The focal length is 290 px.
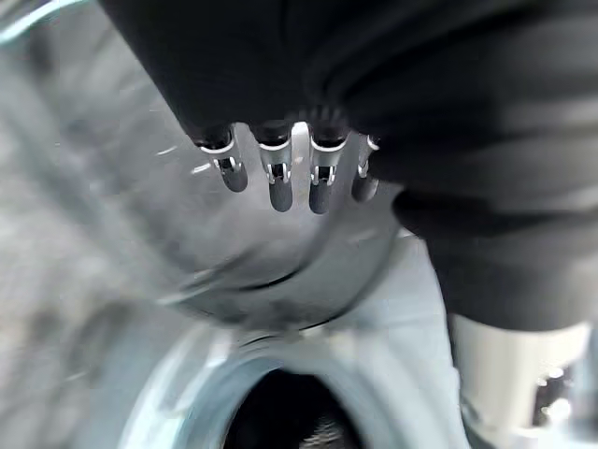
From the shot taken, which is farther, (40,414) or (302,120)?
(40,414)

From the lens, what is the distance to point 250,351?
14.97 inches

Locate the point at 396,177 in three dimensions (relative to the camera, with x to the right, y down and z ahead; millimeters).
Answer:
(22, -15, 69)

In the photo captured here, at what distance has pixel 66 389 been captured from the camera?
0.501m

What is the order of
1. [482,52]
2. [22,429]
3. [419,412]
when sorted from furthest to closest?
[22,429]
[419,412]
[482,52]

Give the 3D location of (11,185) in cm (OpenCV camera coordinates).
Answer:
(-46.2, -8.8, 45.3)

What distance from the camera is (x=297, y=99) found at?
73mm

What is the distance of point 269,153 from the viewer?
134 mm

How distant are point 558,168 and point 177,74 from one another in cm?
8.1

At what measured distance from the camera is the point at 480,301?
67 millimetres

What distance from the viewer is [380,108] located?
0.059m

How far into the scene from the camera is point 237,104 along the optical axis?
0.078 metres

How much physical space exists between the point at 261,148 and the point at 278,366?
0.974 feet

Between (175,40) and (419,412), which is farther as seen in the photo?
(419,412)

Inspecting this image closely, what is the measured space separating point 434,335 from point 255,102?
26.2cm

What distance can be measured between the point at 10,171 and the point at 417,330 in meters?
0.627

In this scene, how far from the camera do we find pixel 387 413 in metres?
0.265

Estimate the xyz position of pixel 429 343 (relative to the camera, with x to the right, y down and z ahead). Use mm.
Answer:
(114, 94, 266)

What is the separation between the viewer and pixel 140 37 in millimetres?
61

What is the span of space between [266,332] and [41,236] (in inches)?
16.63

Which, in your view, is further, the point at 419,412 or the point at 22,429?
the point at 22,429

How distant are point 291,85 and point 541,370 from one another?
0.292ft

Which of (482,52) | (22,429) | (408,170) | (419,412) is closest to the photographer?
(482,52)
